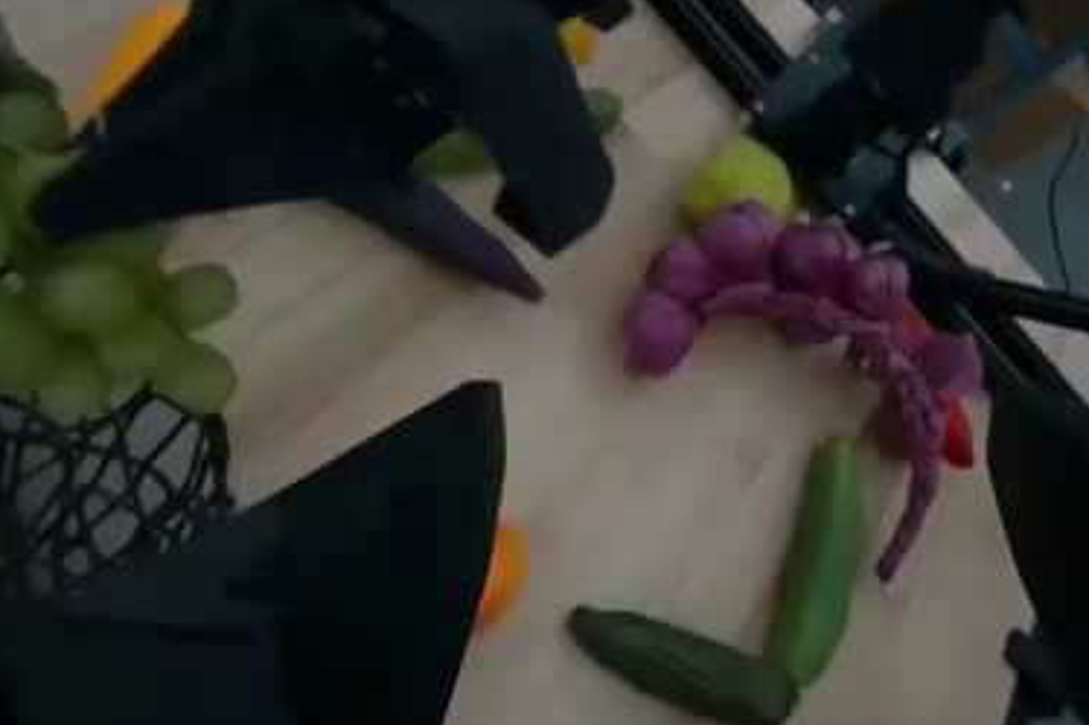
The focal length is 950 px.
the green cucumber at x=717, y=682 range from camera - 48.8 cm
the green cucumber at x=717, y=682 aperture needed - 3.6 cm
